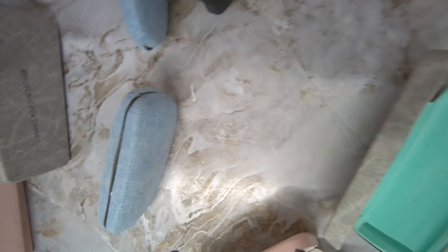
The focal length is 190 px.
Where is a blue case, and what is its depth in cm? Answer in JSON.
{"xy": [141, 135], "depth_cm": 17.0}
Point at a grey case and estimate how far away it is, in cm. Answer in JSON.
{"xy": [20, 128], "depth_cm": 19.2}
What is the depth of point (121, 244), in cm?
28.7
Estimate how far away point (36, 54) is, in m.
0.191
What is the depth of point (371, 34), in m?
0.172
